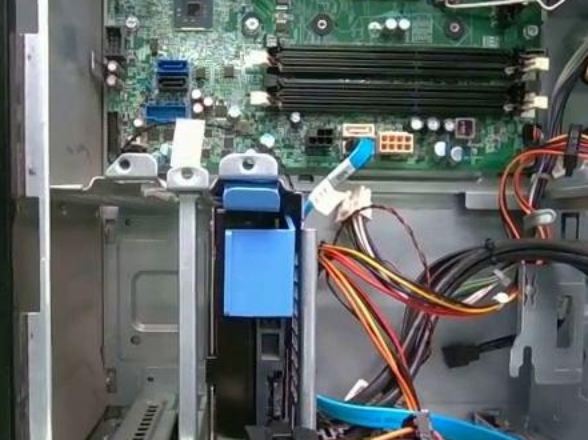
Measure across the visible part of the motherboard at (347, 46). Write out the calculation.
Actual span: about 24.5 cm
Edge pixels: (106, 46), (539, 46)
Span in the image = 539 - 106 = 433 px
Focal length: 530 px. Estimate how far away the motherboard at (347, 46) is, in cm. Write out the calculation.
Depth = focal length * actual span / span in the image = 530 * 24.5 / 433 = 30.0 cm
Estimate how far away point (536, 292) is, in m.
0.264
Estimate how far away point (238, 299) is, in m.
0.159
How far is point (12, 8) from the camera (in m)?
0.141
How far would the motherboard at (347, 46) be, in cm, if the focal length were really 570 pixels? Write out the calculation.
Depth = focal length * actual span / span in the image = 570 * 24.5 / 433 = 32.3 cm
